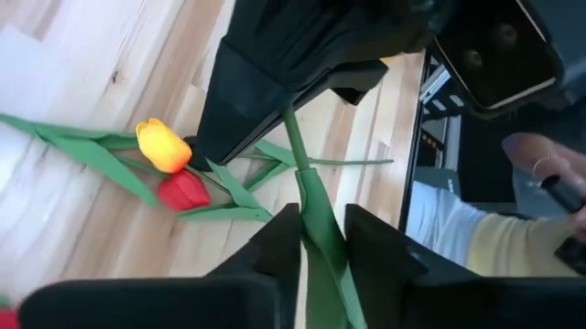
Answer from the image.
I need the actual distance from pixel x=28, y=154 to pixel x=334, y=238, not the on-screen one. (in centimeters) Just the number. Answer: 24.5
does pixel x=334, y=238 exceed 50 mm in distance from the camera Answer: yes
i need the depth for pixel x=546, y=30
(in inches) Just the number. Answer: 3.7
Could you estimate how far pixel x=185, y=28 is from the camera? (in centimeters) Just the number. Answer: 29.6
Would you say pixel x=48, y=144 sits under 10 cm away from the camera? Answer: no
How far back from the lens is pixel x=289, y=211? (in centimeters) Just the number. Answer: 9.8
